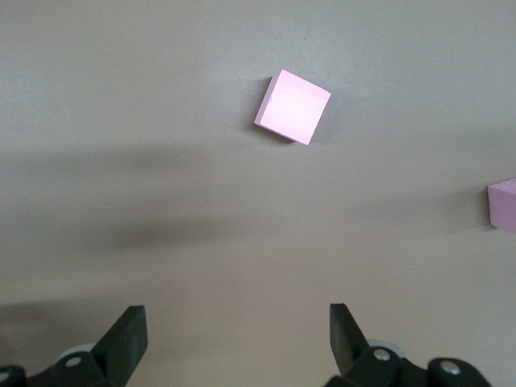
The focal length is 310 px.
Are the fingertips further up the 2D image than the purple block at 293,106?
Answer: No.
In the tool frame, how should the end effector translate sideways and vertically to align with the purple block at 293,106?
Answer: 1.9 inches right; 5.2 inches up.
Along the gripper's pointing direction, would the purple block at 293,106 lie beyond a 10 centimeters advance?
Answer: yes
